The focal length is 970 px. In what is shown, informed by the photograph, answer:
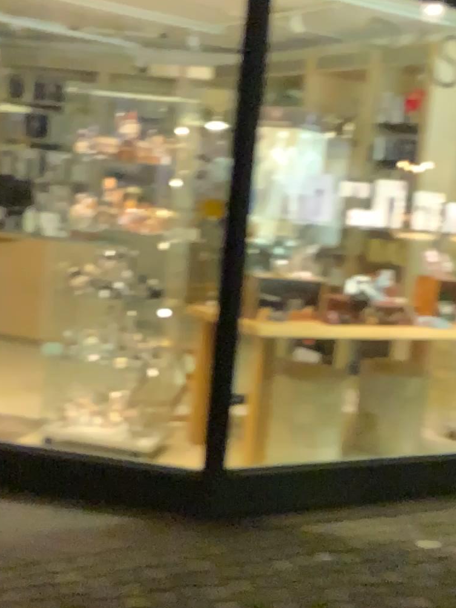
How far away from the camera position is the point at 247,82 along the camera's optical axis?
12.3ft

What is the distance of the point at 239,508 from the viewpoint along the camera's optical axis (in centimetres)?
400

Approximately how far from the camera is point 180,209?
4930 mm

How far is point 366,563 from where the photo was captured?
11.8 feet

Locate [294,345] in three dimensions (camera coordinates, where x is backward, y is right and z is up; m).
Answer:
(-4.81, 0.33, -0.21)

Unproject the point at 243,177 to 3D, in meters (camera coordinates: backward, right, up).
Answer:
(-3.84, 0.06, 0.49)

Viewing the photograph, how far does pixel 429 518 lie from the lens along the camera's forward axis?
4166mm

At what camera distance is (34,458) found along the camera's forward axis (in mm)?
4200

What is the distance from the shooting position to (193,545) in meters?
3.61

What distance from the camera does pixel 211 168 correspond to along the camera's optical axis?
4.98 meters

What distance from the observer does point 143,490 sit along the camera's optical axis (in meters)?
4.01
